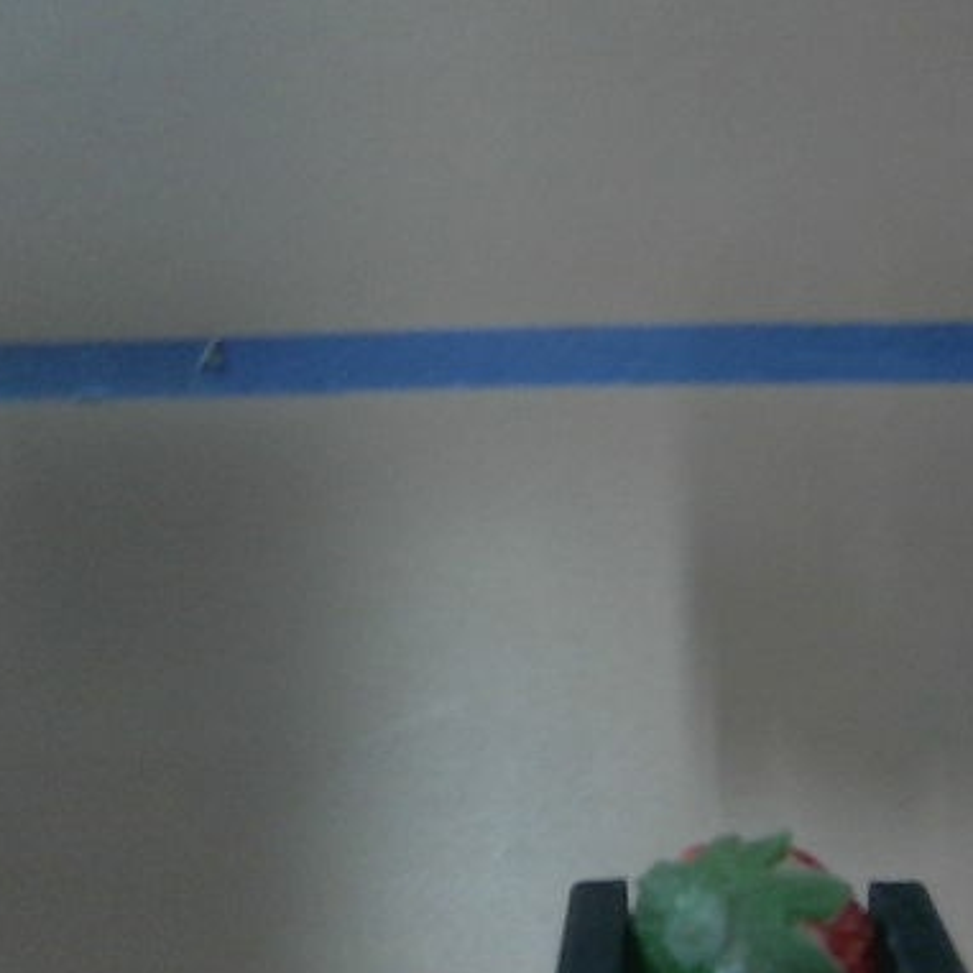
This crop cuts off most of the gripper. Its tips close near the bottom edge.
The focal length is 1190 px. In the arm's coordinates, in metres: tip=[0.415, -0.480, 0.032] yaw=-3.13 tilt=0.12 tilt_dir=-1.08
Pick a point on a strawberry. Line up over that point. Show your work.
Strawberry: pixel (752, 935)
Where the gripper would land: (747, 957)
Offset right in the image ≈ 0.000 m
Offset up in the image ≈ 0.013 m
Image right, in the arm's axes = (cos(yaw), sin(yaw)) = (cos(-3.13), sin(-3.13)) = (-1.000, -0.012)
Image up, in the arm's axes = (-sin(yaw), cos(yaw)) = (0.012, -1.000)
Move = offset right × image right + offset up × image up = 0.000 × (-1.000, -0.012) + 0.013 × (0.012, -1.000) = (0.000, -0.013) m
New position = tip + move = (0.415, -0.480) + (0.000, -0.013) = (0.415, -0.493) m
Distance to move = √(0.000² + (-0.013)²) = 0.013 m
Lined up before moving (within 0.02 m)? 0.013 < 0.02, so yes
